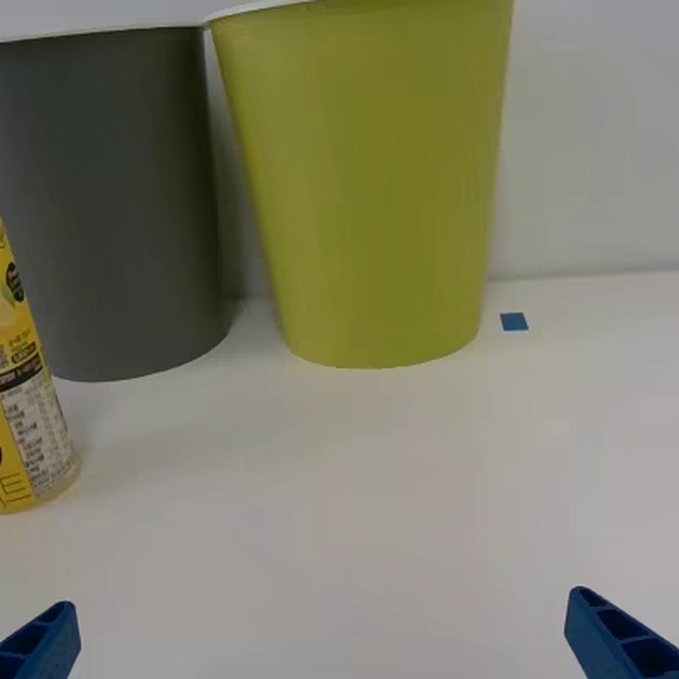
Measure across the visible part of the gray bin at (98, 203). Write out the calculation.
True size ≈ 22.7 cm
Opposite edges: (58, 37), (101, 380)
Size in pixels = √((101 − 58)² + (380 − 37)²) = 346 px
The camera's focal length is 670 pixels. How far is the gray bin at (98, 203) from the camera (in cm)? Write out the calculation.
Distance = focal length × true size ÷ size in pixels = 670 × 22.7 ÷ 346 = 44.0 cm
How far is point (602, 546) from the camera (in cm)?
29.3
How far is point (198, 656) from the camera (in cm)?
26.0
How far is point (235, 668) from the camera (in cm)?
25.3
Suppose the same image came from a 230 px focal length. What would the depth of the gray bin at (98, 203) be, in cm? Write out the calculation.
Distance = focal length × true size ÷ size in pixels = 230 × 22.7 ÷ 346 = 15.1 cm
